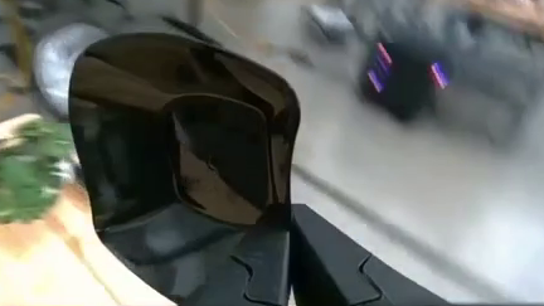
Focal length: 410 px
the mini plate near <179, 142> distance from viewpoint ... 0.13 m.
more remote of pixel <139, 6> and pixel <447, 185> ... Pixel <139, 6>.
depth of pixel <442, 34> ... 2.91 m.
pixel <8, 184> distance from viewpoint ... 0.62 m.
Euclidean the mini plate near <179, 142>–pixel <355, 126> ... 2.63 m.
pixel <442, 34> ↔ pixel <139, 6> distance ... 2.47 m.
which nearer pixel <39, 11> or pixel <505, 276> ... Pixel <505, 276>.
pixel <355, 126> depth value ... 2.70 m.
